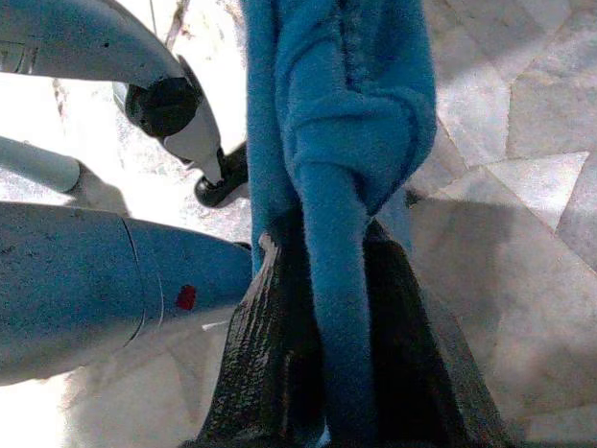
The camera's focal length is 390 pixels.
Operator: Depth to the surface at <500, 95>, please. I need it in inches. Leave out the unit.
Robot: 29.7
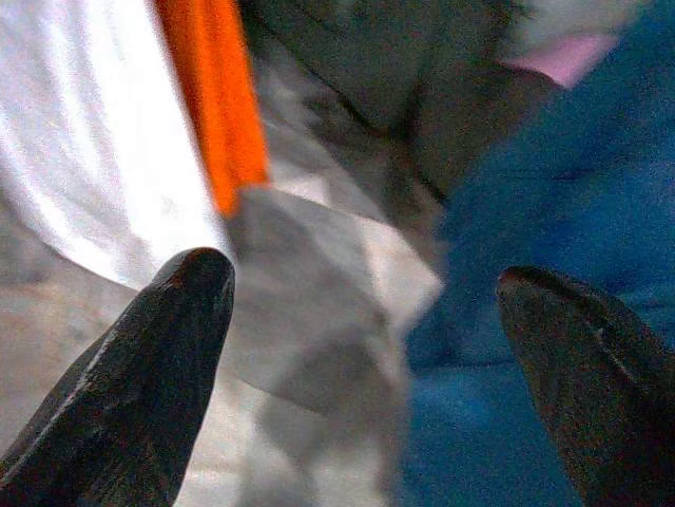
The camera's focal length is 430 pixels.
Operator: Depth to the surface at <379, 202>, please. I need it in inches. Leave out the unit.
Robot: 39.4
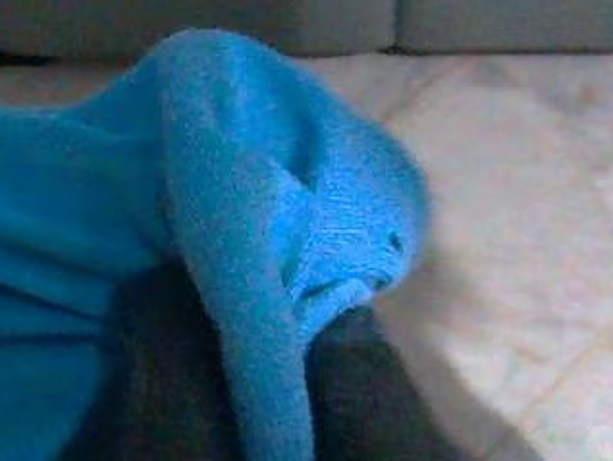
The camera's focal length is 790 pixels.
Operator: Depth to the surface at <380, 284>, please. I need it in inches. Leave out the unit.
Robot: 3.7
